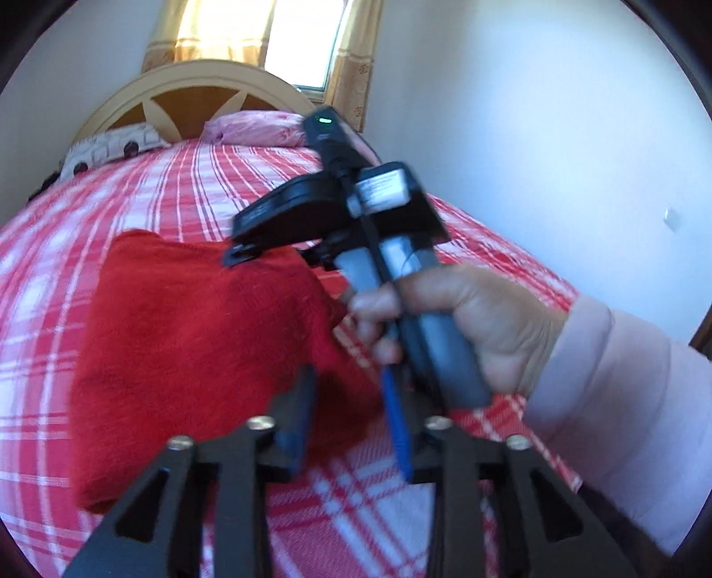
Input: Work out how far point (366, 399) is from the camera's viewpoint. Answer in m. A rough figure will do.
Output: It's 0.19 m away.
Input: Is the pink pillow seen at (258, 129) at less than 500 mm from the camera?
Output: no
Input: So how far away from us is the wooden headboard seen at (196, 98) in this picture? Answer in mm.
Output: The camera is 1089 mm from the wooden headboard seen at (196, 98).
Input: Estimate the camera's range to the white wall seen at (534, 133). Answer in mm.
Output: Somewhere near 943 mm.
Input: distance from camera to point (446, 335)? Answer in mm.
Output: Around 140 mm.
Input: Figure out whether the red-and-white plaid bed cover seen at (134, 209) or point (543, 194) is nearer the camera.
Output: Pretty sure it's the red-and-white plaid bed cover seen at (134, 209).
